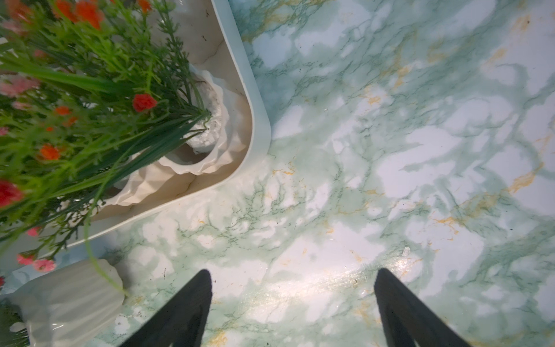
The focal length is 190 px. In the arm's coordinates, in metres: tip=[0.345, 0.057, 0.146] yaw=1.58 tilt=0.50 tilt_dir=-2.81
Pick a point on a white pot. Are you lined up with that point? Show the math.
White pot: at (68, 302)
Spot straight below the gripper: (308, 217)
Gap right in the picture ≈ -0.243 m
Gap up in the picture ≈ -0.079 m
Picture right, in the arm's axes = (cos(yaw), sin(yaw)) = (cos(1.58), sin(1.58)) = (-0.009, 1.000)
Picture up, in the arm's axes = (-sin(yaw), cos(yaw)) = (-1.000, -0.009)
Move = gap right × picture right + gap up × picture up = -0.243 × (-0.009, 1.000) + (-0.079) × (-1.000, -0.009) = (0.081, -0.242) m
New position = tip + move = (0.345, 0.057) + (0.081, -0.242) = (0.426, -0.185) m
Distance to move = √(0.081² + (-0.242)²) = 0.255 m
Lined up (within 0.02 m)? 0.255 ≥ 0.02, so no
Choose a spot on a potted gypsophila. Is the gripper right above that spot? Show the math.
Potted gypsophila: at (101, 99)
Spot straight below the gripper: (308, 217)
Gap right in the picture ≈ -0.099 m
Gap up in the picture ≈ 0.084 m
Picture right, in the arm's axes = (cos(yaw), sin(yaw)) = (cos(1.58), sin(1.58)) = (-0.009, 1.000)
Picture up, in the arm's axes = (-sin(yaw), cos(yaw)) = (-1.000, -0.009)
Move = gap right × picture right + gap up × picture up = -0.099 × (-0.009, 1.000) + 0.084 × (-1.000, -0.009) = (-0.083, -0.100) m
New position = tip + move = (0.345, 0.057) + (-0.083, -0.100) = (0.262, -0.043) m
Distance to move = √((-0.083)² + (-0.100)²) = 0.130 m
Lined up (within 0.02 m)? 0.130 ≥ 0.02, so no
